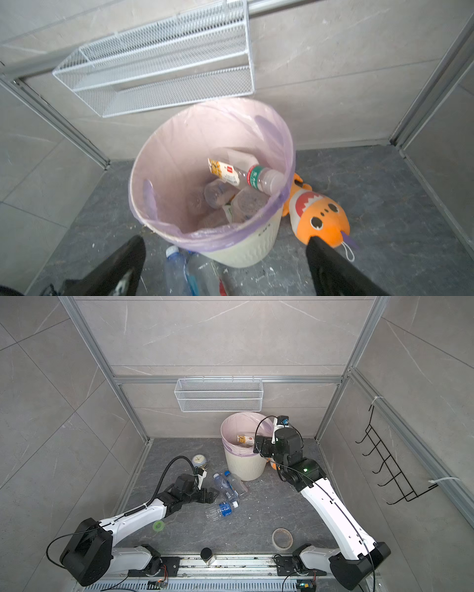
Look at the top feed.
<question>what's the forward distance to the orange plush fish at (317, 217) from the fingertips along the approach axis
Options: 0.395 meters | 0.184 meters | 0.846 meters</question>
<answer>0.184 meters</answer>
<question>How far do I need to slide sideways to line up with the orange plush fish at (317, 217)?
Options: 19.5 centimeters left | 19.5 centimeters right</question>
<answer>19.5 centimeters right</answer>
